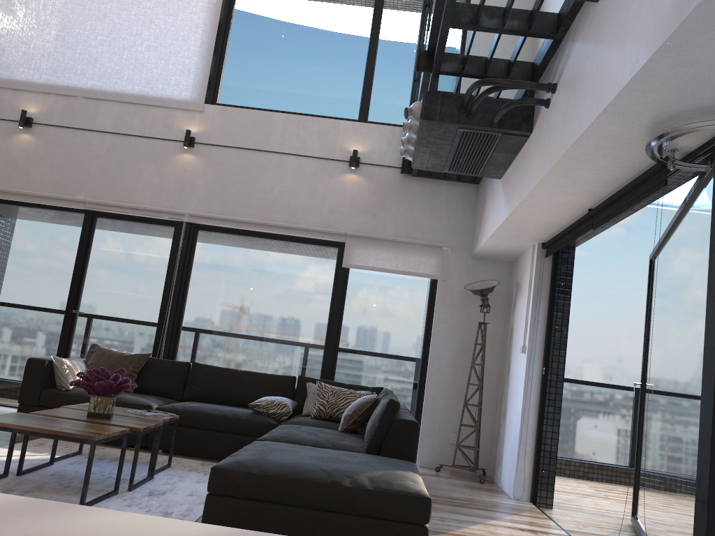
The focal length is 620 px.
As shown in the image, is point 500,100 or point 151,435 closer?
point 500,100

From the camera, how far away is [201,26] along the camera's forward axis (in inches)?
256

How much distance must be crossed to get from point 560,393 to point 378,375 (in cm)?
180

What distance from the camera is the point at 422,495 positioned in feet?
8.93

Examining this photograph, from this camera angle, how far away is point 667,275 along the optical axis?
4.03m

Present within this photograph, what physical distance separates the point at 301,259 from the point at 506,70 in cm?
295

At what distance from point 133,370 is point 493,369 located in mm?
3299

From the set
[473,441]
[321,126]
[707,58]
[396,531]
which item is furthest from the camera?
[321,126]

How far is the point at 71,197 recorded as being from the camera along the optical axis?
6242 mm

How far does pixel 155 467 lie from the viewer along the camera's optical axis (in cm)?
384

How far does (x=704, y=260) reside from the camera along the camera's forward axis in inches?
114

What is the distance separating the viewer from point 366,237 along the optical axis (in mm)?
6143

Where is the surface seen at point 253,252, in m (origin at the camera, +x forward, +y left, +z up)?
(6.25, 1.05, 0.25)

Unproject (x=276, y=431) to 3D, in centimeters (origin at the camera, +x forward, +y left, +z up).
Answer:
(406, 53, -101)

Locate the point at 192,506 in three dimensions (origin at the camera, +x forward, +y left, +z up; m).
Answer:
(3.32, 0.88, -1.23)

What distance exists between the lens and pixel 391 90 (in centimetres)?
643

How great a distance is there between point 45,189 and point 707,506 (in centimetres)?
626

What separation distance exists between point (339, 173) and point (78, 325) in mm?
3026

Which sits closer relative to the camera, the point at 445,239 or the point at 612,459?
the point at 445,239

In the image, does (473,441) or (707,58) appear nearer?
(707,58)

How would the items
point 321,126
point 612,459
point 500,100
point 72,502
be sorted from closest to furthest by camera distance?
point 72,502
point 500,100
point 321,126
point 612,459

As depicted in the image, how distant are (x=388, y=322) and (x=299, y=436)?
2378 millimetres

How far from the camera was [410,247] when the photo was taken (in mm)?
6118
